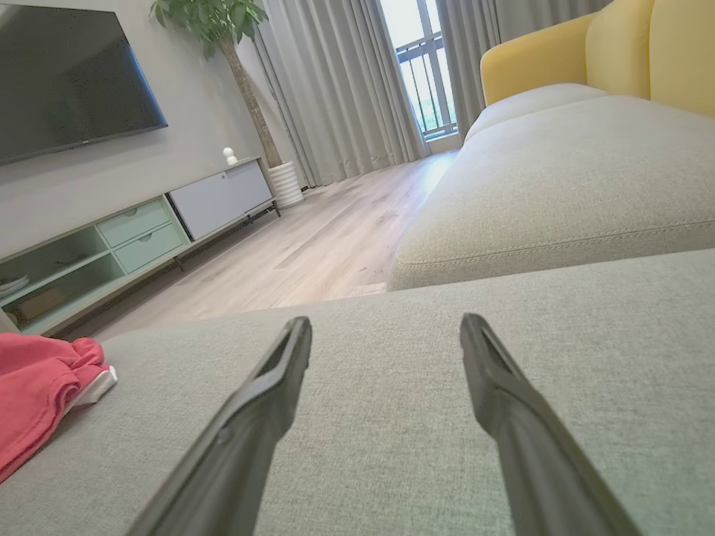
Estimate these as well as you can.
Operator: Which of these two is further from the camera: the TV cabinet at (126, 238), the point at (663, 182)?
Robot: TV cabinet at (126, 238)
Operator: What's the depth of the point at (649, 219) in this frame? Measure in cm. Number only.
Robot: 37.4
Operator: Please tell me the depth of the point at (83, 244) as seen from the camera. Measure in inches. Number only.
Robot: 77.3
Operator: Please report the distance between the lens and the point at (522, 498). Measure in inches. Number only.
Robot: 2.3
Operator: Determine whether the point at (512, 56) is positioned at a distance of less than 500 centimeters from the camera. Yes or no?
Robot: yes
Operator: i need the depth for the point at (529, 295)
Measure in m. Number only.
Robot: 0.254
